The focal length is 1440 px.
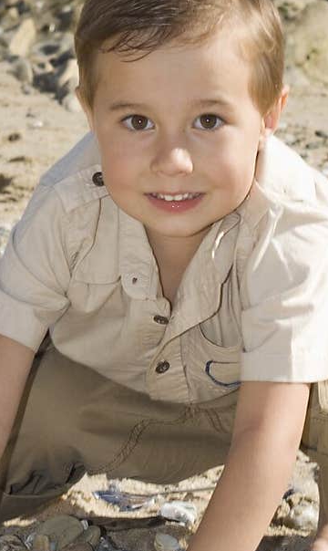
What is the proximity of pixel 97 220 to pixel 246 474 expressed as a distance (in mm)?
645

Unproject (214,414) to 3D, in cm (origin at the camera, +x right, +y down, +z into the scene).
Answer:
(12, 32, 339)

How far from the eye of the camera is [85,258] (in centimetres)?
319

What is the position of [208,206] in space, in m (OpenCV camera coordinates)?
(0.09, -0.14, 2.98)

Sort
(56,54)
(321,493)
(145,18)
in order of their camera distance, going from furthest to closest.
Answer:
(56,54), (321,493), (145,18)

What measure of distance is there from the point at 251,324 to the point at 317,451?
1.61 feet

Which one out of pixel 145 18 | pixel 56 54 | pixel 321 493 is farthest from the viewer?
pixel 56 54

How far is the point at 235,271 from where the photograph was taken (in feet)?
10.3

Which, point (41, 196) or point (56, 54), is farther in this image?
point (56, 54)

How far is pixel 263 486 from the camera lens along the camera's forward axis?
2969 millimetres

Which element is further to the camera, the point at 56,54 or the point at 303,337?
the point at 56,54

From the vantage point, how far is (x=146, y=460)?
351 cm

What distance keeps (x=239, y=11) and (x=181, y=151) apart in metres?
0.32

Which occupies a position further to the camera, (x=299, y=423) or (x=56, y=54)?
(x=56, y=54)

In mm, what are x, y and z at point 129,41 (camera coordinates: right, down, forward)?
(-68, -470, 2875)

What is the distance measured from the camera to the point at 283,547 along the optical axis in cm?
353

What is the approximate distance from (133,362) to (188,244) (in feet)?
1.12

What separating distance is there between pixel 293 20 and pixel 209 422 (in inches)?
292

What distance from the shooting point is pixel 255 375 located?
302cm

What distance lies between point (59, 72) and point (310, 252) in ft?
21.4

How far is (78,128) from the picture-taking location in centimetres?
823

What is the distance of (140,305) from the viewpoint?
3192 mm

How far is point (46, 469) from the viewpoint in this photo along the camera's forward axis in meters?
3.49
